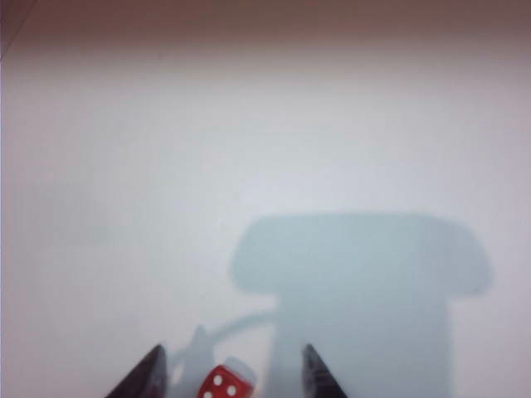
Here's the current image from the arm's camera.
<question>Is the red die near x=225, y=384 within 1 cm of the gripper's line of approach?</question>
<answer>No</answer>
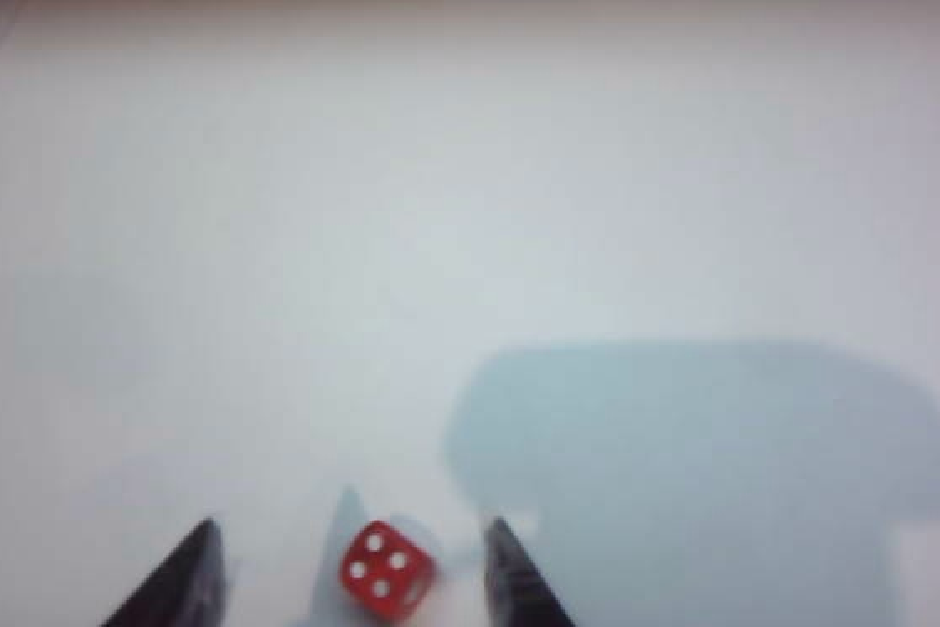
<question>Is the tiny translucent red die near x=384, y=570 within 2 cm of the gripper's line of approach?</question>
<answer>No</answer>
